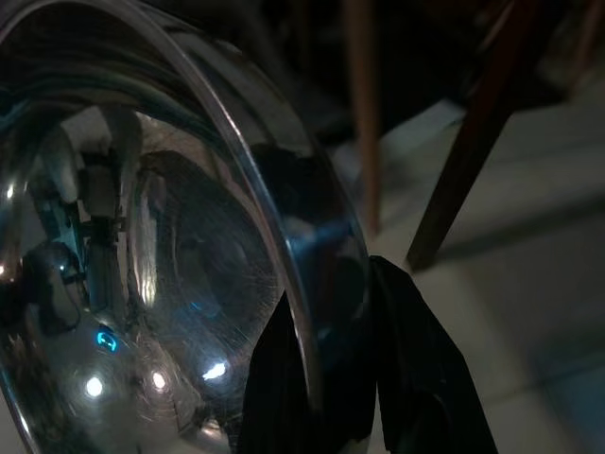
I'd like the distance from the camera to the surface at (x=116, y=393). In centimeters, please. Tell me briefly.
Around 15.7 cm.
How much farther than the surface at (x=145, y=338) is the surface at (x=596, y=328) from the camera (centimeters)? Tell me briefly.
I'd say 65.6 cm.
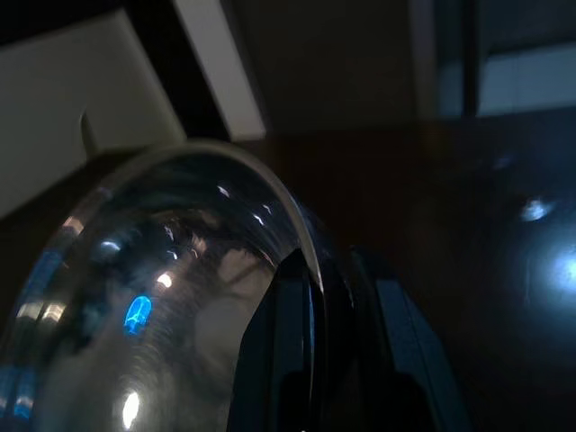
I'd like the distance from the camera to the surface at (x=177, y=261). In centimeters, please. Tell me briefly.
Around 17.3 cm.
